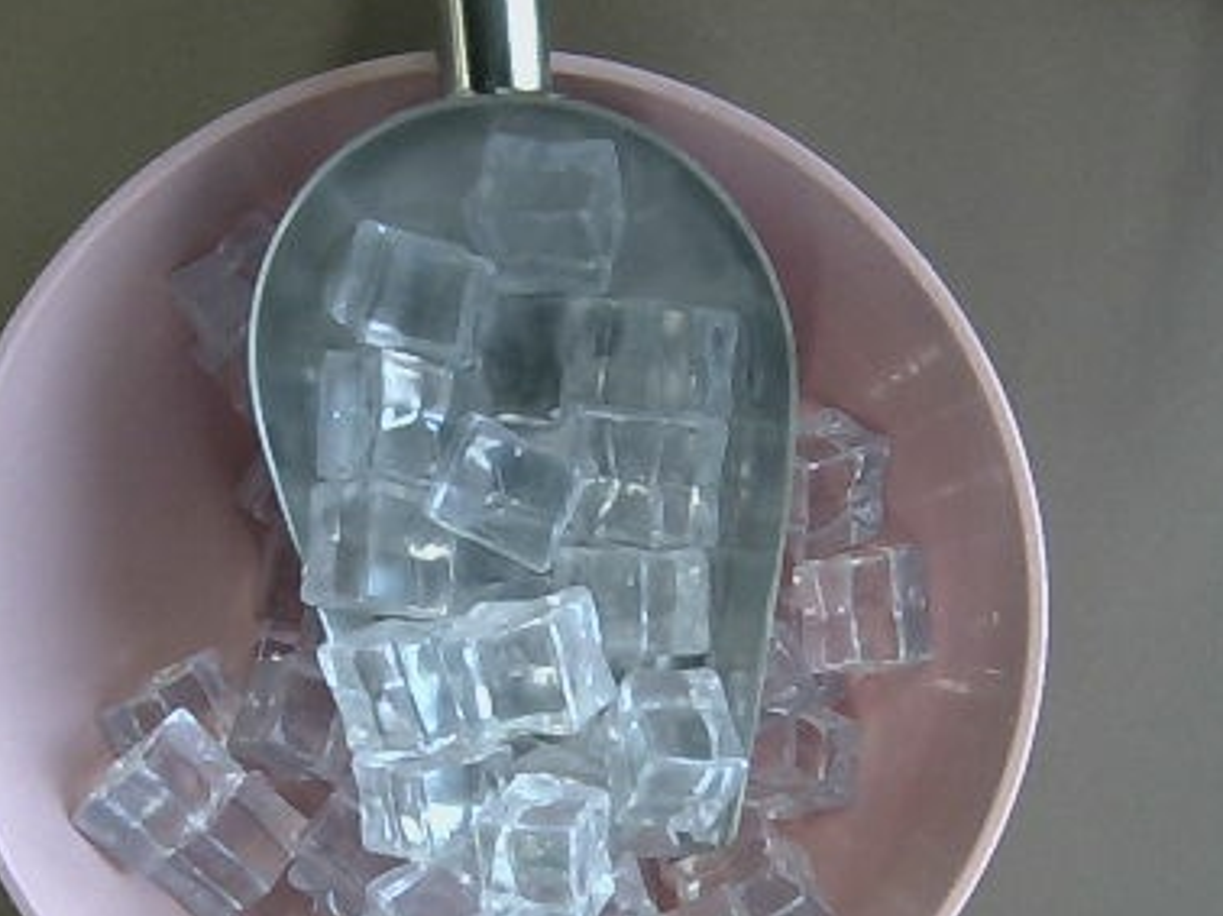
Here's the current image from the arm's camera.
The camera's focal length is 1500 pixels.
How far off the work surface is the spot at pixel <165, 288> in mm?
68
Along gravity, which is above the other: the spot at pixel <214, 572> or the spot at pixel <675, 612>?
spot at pixel <675, 612>
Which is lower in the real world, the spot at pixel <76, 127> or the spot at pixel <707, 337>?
spot at pixel <76, 127>
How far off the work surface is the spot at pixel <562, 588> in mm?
85
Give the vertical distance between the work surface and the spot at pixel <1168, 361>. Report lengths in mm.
0
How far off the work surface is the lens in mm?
363
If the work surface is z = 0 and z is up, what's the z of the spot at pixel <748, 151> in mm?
91
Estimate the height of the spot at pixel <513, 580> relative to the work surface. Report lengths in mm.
83
